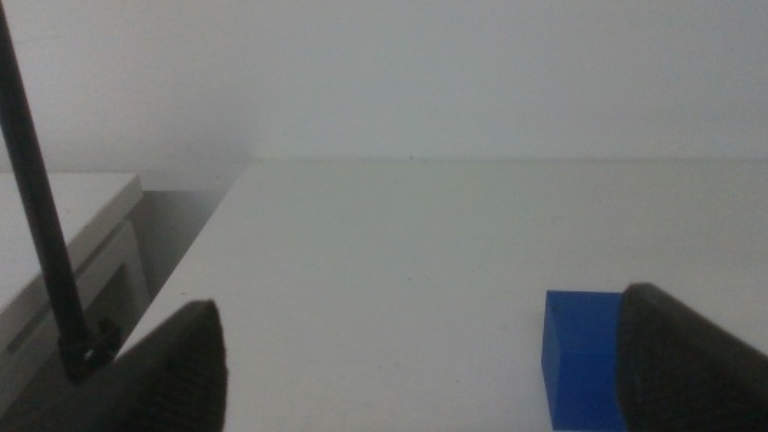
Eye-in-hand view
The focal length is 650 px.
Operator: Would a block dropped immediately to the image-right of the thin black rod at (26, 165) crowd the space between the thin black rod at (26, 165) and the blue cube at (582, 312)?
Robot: yes
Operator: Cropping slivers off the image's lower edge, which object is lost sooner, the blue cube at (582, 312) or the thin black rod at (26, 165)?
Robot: the blue cube
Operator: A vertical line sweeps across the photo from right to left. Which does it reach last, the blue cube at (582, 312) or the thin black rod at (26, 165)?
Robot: the thin black rod
